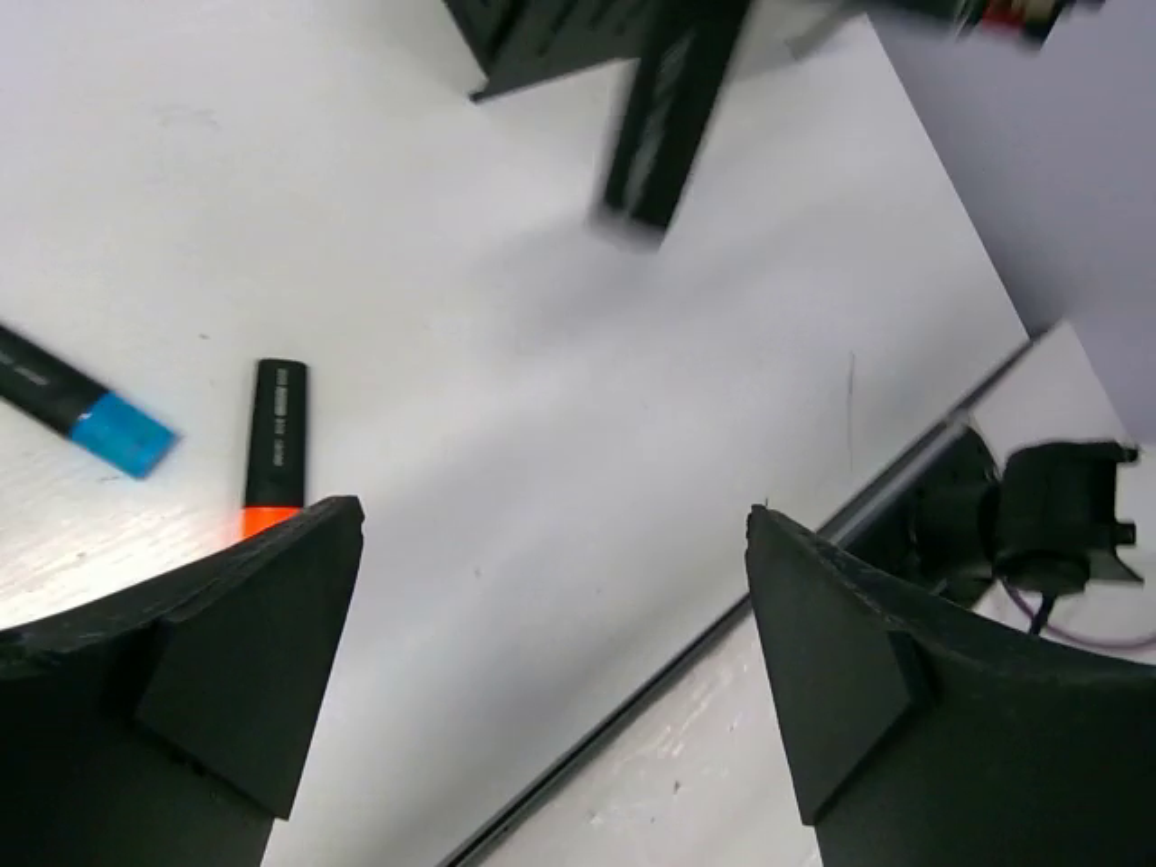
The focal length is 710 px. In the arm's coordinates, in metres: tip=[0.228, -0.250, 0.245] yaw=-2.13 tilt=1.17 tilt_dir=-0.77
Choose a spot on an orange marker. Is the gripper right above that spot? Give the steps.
Orange marker: at (275, 470)
Going straight down, the gripper lands at: (355, 569)
Error right in the picture ≈ -0.042 m
Error up in the picture ≈ 0.043 m
Picture right, in the arm's axes = (cos(yaw), sin(yaw)) = (cos(-2.13), sin(-2.13)) = (-0.531, -0.848)
Picture up, in the arm's axes = (-sin(yaw), cos(yaw)) = (0.848, -0.531)
Move = error right × picture right + error up × picture up = -0.042 × (-0.531, -0.848) + 0.043 × (0.848, -0.531) = (0.059, 0.013) m
Target = tip + move = (0.228, -0.250) + (0.059, 0.013) = (0.287, -0.237) m
Length of the move = √(0.059² + 0.013²) = 0.060 m
Lined up (within 0.02 m)? 0.060 ≥ 0.02, so no
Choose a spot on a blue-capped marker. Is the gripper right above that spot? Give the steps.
Blue-capped marker: at (42, 387)
Going straight down, the gripper lands at: (355, 569)
Error right in the picture ≈ -0.136 m
Error up in the picture ≈ 0.069 m
Picture right, in the arm's axes = (cos(yaw), sin(yaw)) = (cos(-2.13), sin(-2.13)) = (-0.531, -0.848)
Picture up, in the arm's axes = (-sin(yaw), cos(yaw)) = (0.848, -0.531)
Move = error right × picture right + error up × picture up = -0.136 × (-0.531, -0.848) + 0.069 × (0.848, -0.531) = (0.131, 0.079) m
Target = tip + move = (0.228, -0.250) + (0.131, 0.079) = (0.359, -0.171) m
Length of the move = √(0.131² + 0.079²) = 0.153 m
Lined up (within 0.02 m)? 0.153 ≥ 0.02, so no
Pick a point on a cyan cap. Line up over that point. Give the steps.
Cyan cap: at (114, 428)
Going straight down, the gripper lands at: (355, 569)
Error right in the picture ≈ -0.109 m
Error up in the picture ≈ 0.055 m
Picture right, in the arm's axes = (cos(yaw), sin(yaw)) = (cos(-2.13), sin(-2.13)) = (-0.531, -0.848)
Picture up, in the arm's axes = (-sin(yaw), cos(yaw)) = (0.848, -0.531)
Move = error right × picture right + error up × picture up = -0.109 × (-0.531, -0.848) + 0.055 × (0.848, -0.531) = (0.105, 0.063) m
Target = tip + move = (0.228, -0.250) + (0.105, 0.063) = (0.333, -0.187) m
Length of the move = √(0.105² + 0.063²) = 0.122 m
Lined up to begin with (within 0.02 m)? 0.122 ≥ 0.02, so no
